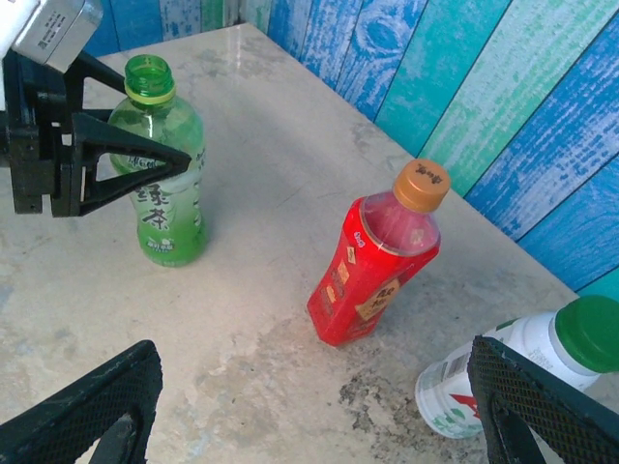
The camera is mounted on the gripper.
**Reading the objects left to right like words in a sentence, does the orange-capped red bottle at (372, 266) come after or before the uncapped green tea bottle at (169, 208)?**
after

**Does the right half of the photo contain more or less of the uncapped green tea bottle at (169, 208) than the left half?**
less

